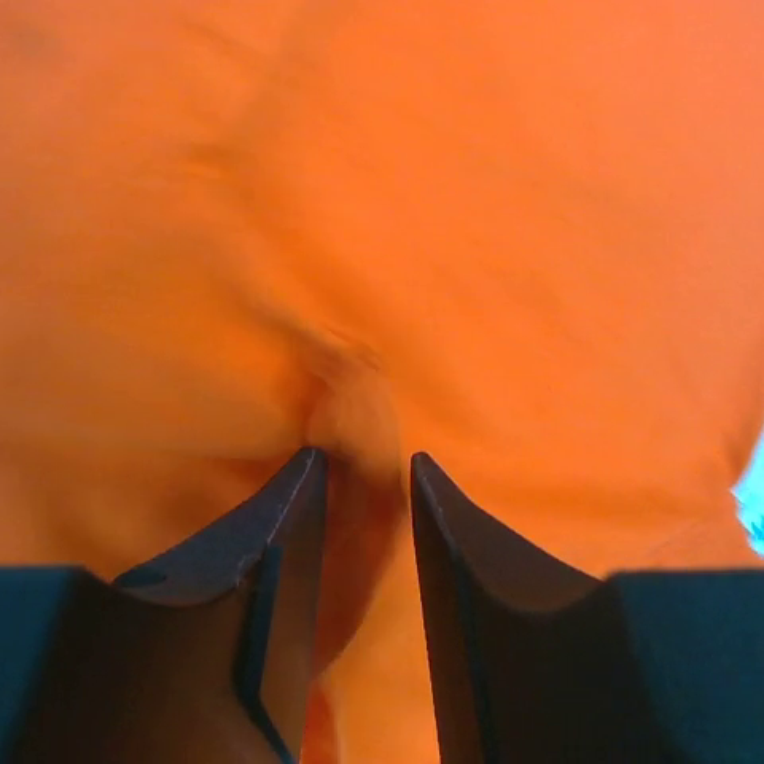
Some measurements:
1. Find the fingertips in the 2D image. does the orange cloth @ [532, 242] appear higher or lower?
higher
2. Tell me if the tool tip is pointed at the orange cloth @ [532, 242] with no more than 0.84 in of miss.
no
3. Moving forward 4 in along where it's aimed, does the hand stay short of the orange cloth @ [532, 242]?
no
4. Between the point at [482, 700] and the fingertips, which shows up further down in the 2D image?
the point at [482, 700]
